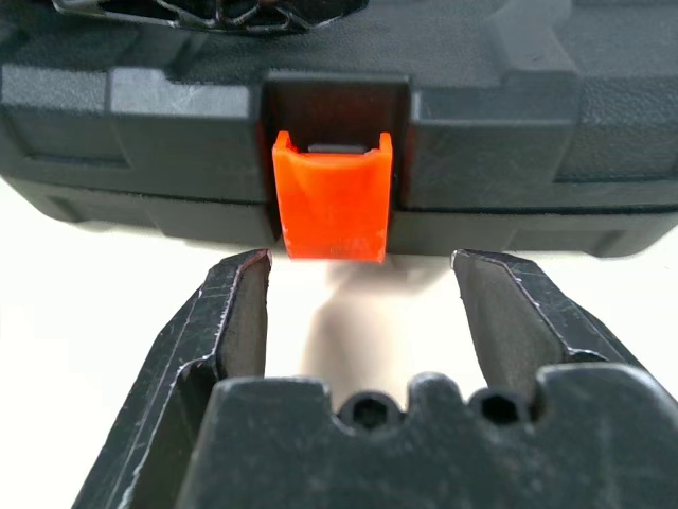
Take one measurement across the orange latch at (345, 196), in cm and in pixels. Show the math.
Actual span ≈ 2.6 cm
Endpoints: (276, 196), (389, 197)
Span in pixels = √((389 − 276)² + (197 − 196)²) = 113 px
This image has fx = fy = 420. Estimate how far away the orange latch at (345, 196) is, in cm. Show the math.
Distance from the camera = focal length × actual span ÷ span in pixels = 420 × 2.6 ÷ 113 = 9.7 cm
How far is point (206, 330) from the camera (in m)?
0.065
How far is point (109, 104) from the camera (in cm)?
9.4
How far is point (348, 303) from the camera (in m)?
0.128
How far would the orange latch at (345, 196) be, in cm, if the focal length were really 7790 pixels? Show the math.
Distance from the camera = focal length × actual span ÷ span in pixels = 7790 × 2.6 ÷ 113 = 179.2 cm
